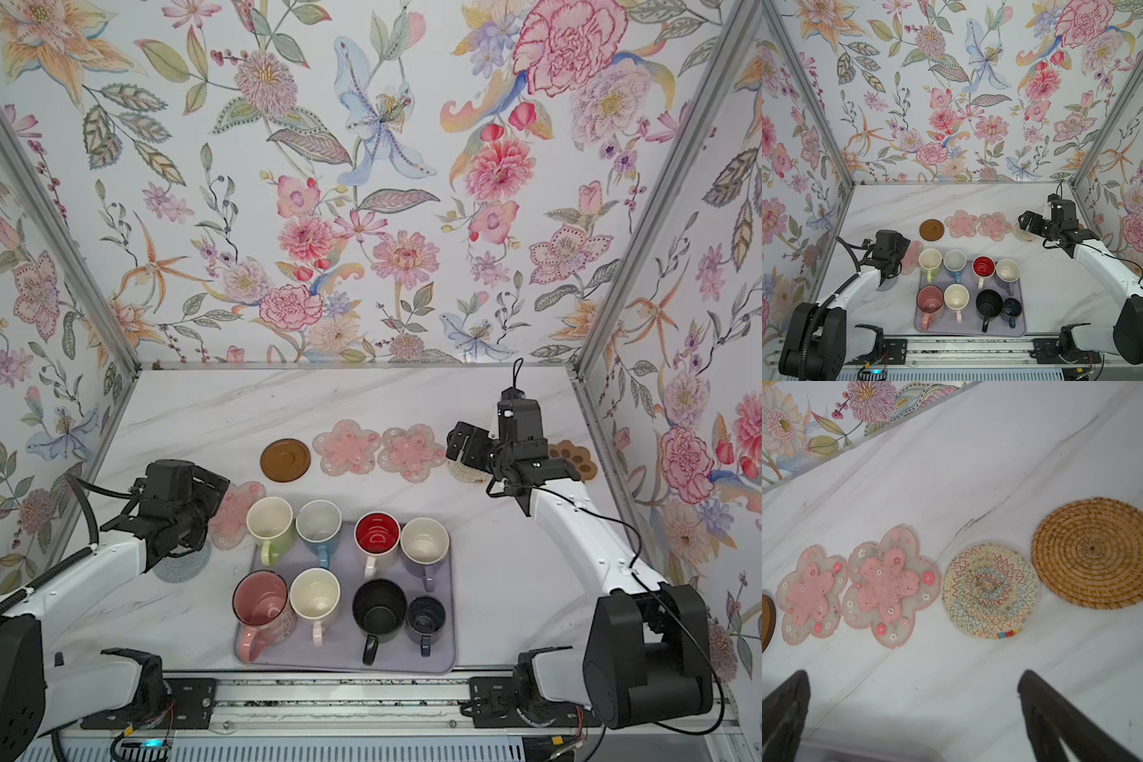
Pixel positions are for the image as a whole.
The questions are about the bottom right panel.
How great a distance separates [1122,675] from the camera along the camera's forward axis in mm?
218

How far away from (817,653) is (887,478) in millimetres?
278

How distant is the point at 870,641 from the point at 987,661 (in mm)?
149

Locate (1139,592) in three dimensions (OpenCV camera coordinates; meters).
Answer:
(0.161, 0.016, 0.227)

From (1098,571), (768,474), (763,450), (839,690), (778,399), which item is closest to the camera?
(1098,571)

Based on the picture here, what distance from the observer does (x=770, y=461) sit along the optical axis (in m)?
0.40

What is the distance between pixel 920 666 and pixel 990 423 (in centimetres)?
32.2

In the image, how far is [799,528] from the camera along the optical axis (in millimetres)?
361

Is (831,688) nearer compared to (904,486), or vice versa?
(831,688)

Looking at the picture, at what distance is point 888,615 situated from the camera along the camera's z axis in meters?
0.28

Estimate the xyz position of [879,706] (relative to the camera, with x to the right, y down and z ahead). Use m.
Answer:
(-0.090, 0.153, 0.254)

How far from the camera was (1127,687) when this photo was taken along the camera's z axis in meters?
0.22

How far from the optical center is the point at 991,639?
0.24 meters

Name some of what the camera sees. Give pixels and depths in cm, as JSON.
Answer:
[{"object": "zigzag woven round", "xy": [988, 590], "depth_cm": 25.4}, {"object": "rattan round", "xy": [1100, 552], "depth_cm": 24.0}]

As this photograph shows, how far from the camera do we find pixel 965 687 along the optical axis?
0.24 metres

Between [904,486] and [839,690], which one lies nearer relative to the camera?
[839,690]

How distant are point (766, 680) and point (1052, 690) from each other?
414 mm

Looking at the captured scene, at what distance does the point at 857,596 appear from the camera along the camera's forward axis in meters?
0.29
